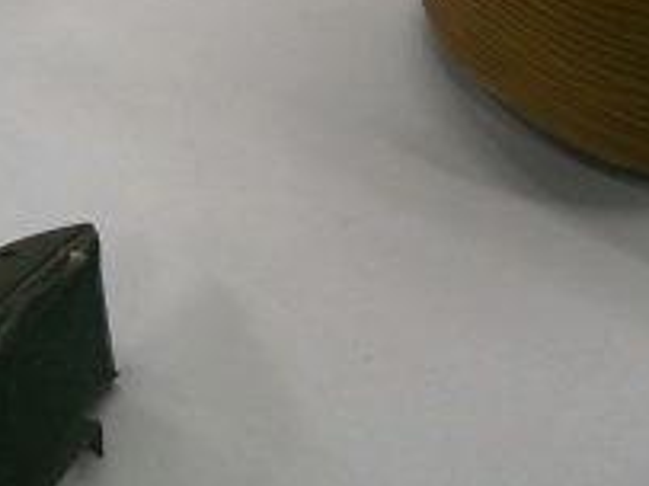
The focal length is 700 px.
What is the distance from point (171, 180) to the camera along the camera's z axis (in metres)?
0.120

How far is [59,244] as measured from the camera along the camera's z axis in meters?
0.080

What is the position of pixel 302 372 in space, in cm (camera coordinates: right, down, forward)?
(-0.3, 1.8, 9.8)

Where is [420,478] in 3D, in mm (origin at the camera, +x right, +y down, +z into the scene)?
(12, 30, 88)

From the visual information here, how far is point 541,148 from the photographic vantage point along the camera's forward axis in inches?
4.66

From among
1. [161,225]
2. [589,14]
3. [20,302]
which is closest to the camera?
[20,302]

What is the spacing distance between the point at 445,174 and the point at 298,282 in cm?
3.2

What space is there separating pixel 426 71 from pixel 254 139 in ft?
0.118

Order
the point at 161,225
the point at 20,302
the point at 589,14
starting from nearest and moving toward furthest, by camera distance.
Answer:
the point at 20,302
the point at 589,14
the point at 161,225

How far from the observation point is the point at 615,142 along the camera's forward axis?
102mm

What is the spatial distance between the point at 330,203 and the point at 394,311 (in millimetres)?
23

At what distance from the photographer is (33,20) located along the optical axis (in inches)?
5.88

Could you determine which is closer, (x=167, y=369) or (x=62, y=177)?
(x=167, y=369)

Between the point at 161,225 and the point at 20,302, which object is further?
the point at 161,225

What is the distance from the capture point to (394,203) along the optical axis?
11.4 cm

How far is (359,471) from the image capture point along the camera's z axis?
0.090 meters

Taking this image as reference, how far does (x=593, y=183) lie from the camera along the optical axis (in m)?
0.113

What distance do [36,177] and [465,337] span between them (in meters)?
0.077

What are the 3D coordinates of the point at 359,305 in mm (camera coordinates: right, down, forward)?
(5, 9, 103)

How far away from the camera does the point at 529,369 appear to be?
3.75 inches

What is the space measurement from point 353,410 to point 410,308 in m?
0.018
